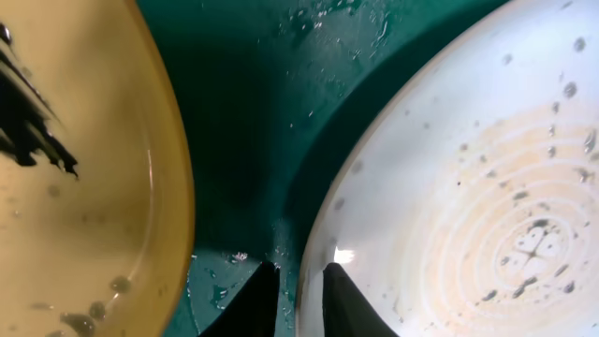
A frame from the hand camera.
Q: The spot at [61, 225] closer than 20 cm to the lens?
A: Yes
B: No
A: A
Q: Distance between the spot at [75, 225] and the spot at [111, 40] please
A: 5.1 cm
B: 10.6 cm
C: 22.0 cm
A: A
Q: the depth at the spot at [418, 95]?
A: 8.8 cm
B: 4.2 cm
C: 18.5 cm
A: A
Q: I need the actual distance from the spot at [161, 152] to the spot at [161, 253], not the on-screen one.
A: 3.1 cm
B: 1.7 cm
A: A
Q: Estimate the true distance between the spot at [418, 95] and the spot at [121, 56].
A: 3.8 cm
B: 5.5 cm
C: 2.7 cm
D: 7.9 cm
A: D
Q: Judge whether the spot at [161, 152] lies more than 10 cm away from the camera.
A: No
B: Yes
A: A
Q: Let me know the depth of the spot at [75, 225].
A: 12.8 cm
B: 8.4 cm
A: B
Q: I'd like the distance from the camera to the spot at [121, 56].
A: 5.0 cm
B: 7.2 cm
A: B
